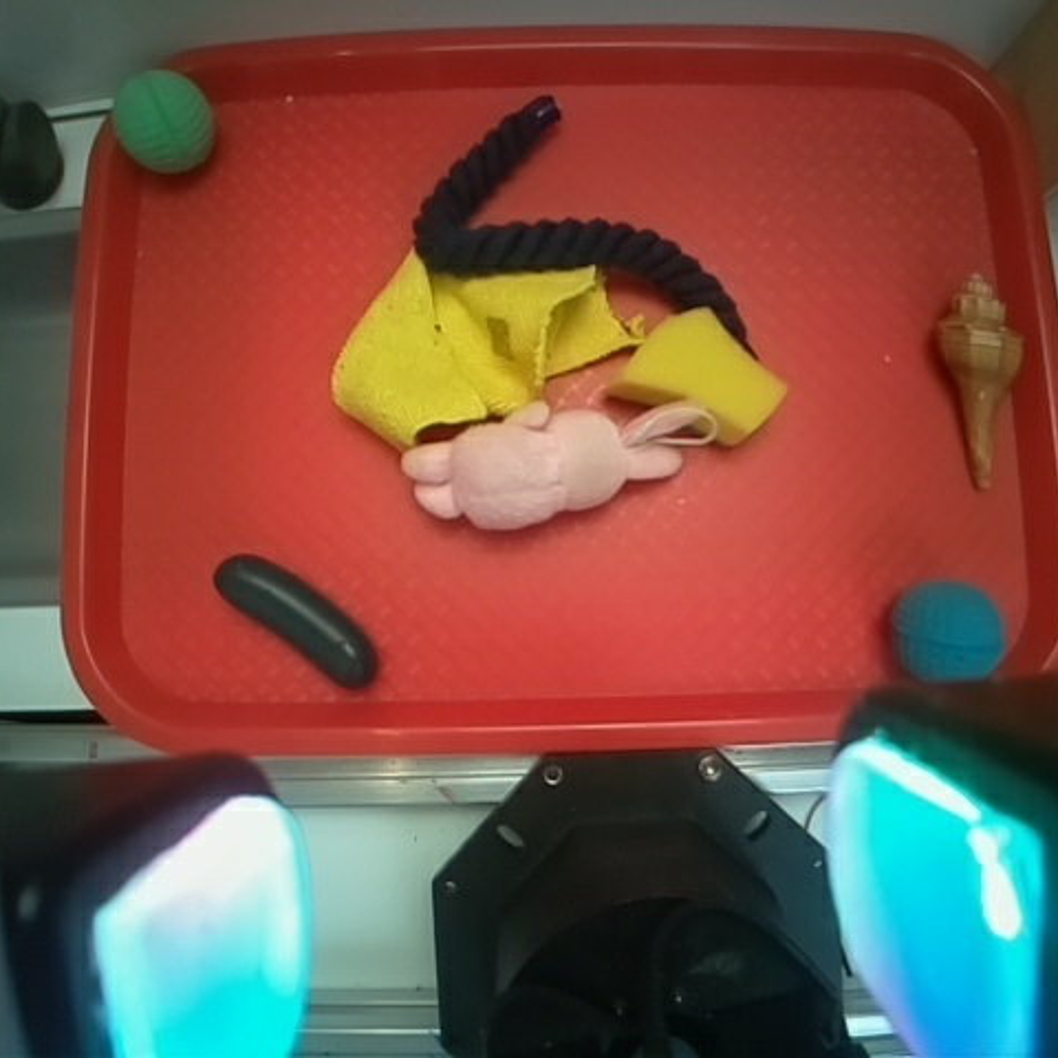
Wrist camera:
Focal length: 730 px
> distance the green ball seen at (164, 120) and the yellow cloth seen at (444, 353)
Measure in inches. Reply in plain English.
Going straight from the green ball seen at (164, 120) to the yellow cloth seen at (444, 353) covers 6.0 in.
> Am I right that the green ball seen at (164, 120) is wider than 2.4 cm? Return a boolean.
True
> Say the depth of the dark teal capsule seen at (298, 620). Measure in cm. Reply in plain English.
The camera sees the dark teal capsule seen at (298, 620) at a depth of 27.2 cm.
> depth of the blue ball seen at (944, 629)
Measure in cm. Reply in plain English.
In this image, the depth of the blue ball seen at (944, 629) is roughly 25.9 cm.
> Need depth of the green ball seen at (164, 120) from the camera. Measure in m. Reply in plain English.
From the lens, the green ball seen at (164, 120) is about 0.277 m away.
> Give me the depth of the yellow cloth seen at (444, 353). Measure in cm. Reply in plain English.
The yellow cloth seen at (444, 353) is at a depth of 27.7 cm.
